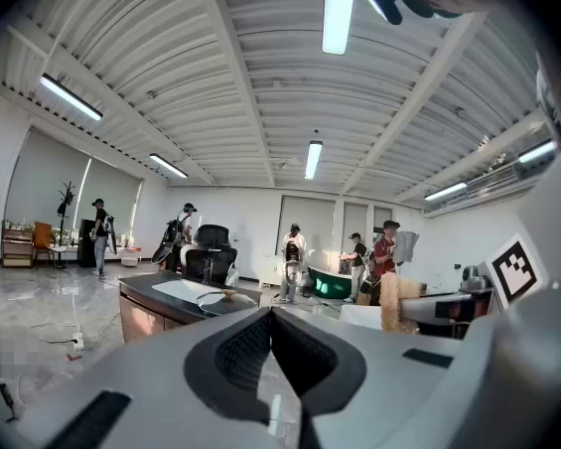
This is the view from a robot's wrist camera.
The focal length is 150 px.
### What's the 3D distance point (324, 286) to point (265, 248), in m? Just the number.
1.741

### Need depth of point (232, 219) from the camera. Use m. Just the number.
4.094

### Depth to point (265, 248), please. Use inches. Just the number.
153.3

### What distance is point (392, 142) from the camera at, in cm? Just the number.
192.0

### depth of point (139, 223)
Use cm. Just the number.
337.5

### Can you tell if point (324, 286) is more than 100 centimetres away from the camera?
yes

